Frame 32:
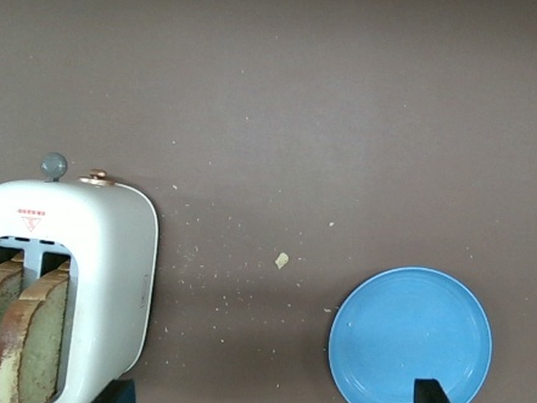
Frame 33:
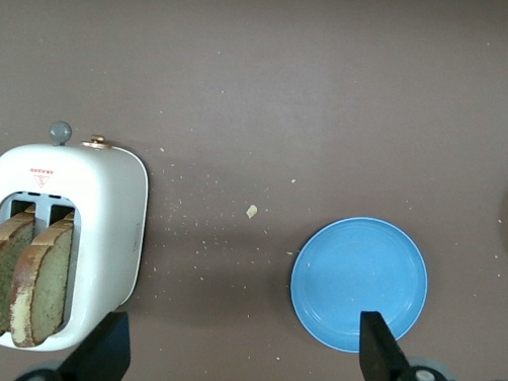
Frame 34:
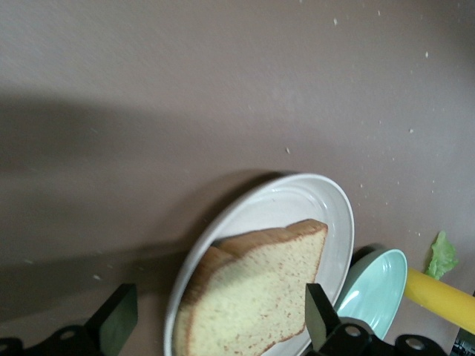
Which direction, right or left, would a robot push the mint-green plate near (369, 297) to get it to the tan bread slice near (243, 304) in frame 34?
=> left
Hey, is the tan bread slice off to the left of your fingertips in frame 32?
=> yes
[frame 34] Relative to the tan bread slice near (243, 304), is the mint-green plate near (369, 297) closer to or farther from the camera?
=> farther
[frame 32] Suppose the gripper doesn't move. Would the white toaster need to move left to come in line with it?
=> no
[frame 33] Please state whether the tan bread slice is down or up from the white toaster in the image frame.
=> down
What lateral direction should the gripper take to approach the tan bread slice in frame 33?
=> left
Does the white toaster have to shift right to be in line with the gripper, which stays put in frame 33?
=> yes
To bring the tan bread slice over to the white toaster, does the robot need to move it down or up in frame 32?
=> up
